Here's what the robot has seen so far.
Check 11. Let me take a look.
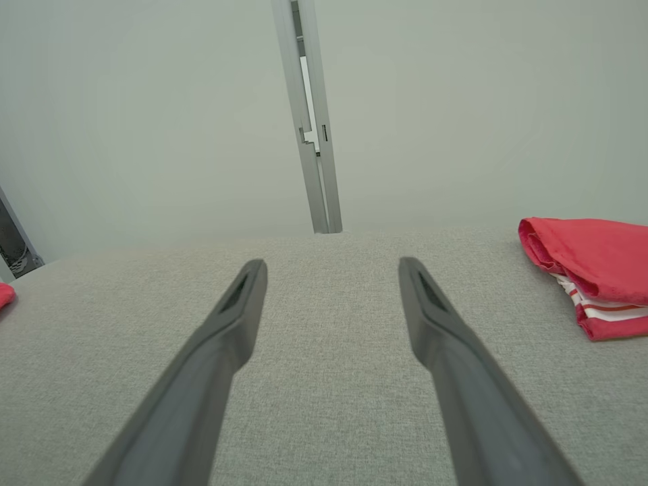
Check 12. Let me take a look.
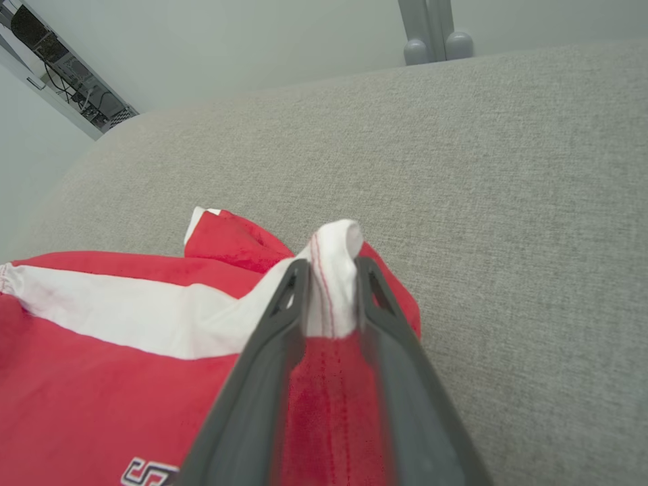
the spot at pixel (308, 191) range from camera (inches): 9.5
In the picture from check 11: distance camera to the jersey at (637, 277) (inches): 11.1
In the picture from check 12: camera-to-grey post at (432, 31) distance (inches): 20.7
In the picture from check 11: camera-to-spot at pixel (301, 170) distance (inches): 31.9
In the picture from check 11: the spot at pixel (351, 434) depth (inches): 9.0
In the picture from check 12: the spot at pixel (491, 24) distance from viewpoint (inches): 19.0
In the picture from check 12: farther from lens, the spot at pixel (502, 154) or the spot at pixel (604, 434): spot at pixel (502, 154)
